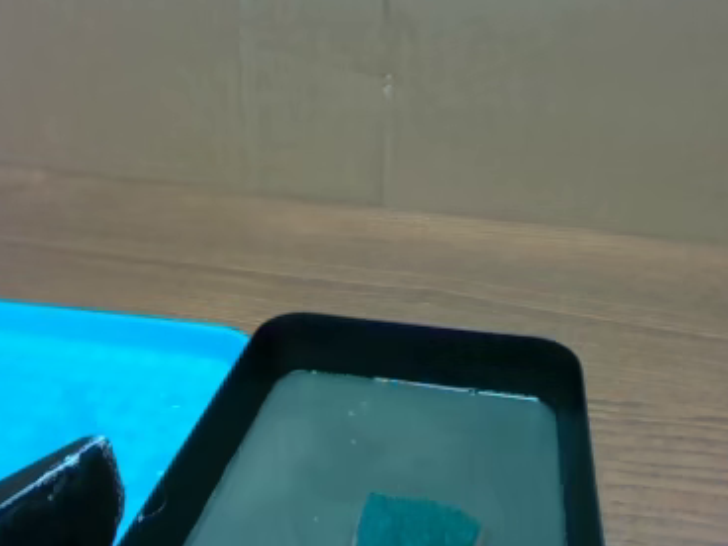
side offset the green sponge at (418,537) (centimeters; use signs: + is left) ... 0.3
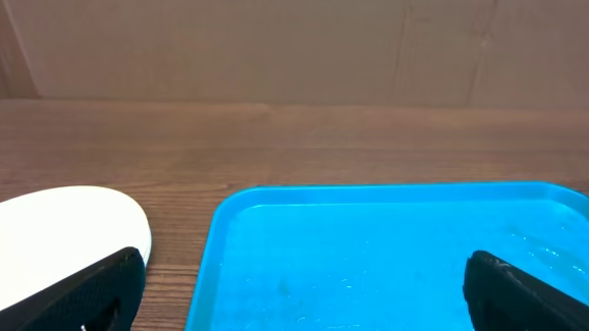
side offset the tray at (331,258) (centimeters; positive means left) ... -2.5
